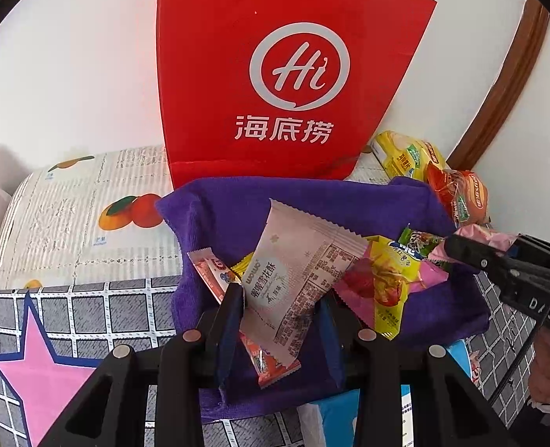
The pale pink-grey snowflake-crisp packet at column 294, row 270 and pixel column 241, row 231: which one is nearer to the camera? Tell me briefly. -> the pale pink-grey snowflake-crisp packet at column 294, row 270
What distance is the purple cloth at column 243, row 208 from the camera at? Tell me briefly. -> Roughly 9.5 inches.
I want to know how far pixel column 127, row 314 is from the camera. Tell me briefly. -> Looks like 6.6 inches.
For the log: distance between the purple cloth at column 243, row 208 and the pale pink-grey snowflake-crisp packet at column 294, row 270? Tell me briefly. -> I get 5.6 inches.
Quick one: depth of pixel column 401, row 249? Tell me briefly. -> 7.7 inches or so.
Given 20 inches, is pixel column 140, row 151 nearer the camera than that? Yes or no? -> yes
